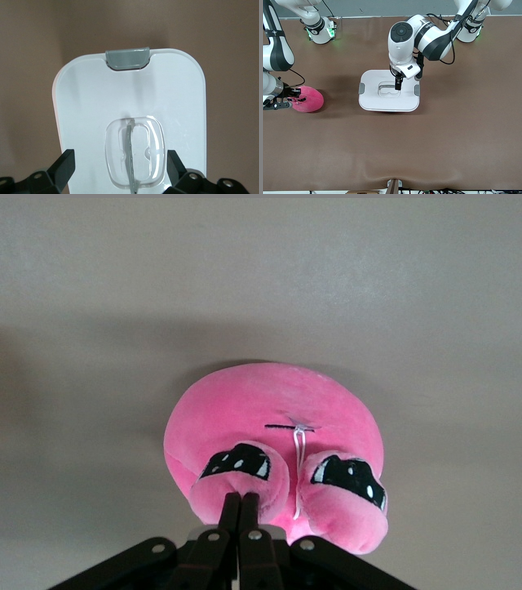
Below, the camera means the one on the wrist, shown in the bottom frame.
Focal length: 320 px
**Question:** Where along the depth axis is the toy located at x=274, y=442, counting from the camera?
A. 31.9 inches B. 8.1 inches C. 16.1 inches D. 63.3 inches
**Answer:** B.

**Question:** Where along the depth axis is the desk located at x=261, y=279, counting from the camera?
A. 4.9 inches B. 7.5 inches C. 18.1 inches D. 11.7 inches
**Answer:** D.

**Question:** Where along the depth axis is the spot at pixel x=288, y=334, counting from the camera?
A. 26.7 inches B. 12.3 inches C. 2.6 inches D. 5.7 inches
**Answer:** B.

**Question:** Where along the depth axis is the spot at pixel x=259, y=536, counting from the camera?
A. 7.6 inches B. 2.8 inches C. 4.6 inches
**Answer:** C.

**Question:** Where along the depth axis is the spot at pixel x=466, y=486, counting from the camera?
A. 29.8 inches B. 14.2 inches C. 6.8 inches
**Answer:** B.

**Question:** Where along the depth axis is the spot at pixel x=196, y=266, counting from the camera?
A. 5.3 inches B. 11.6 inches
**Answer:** B.

